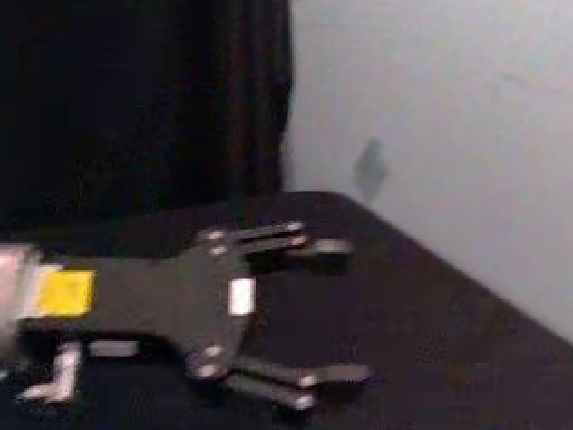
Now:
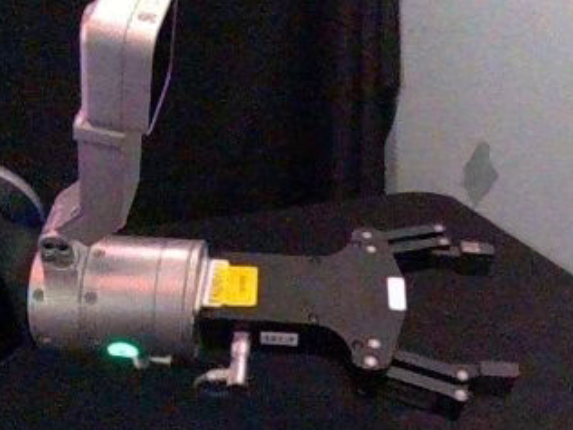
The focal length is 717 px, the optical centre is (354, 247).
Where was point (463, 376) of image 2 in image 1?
[308, 382]
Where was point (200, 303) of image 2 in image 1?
[22, 314]
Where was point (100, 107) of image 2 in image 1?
out of view
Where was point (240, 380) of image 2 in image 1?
[65, 395]
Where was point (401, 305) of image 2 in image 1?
[247, 309]
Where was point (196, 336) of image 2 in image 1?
[17, 349]
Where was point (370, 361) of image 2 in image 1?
[207, 371]
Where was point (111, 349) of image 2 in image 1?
out of view
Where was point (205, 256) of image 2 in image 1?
[33, 262]
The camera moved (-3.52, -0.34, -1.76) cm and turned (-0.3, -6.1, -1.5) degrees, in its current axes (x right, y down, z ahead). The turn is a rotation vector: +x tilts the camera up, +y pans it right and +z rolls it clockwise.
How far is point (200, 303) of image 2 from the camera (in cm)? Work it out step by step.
Same point in image 1: (22, 314)
Lens distortion: small
Without the rotation = (22, 314) rotated by (0.3, 6.1, 1.5) degrees = (109, 300)
Disparity in x = 109 - 200 = -91 px
Pixels from centre = 109 - 354 = -245 px
Depth = (focal length * move right - pixels from centre * move ahead) / disparity = (717 * (-3.52) - (-245) * (-1.76)) / (-91) = (-2523.84 - 431.2) / (-91) = -2955.04 / (-91) = 32.5 cm
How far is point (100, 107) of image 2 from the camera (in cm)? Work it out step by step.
Same point in image 1: out of view, so can't triangulate
Depth ~ 23.9 cm
